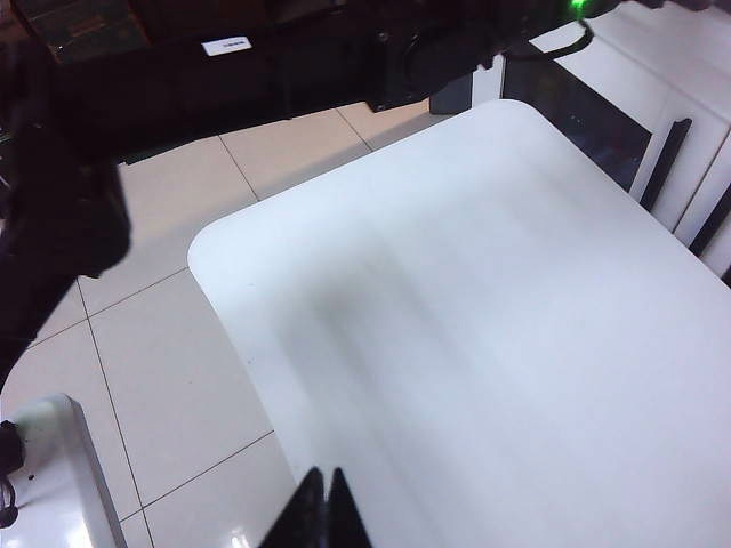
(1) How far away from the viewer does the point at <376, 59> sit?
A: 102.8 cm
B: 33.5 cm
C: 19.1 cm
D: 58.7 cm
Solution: B
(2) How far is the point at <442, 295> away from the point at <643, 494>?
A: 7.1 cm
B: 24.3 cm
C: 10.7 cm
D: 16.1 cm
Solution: B
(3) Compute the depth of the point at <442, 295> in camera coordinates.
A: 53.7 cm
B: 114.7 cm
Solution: A
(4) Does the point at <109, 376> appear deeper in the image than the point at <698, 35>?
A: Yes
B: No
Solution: A
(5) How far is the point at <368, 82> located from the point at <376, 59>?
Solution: 1.7 cm
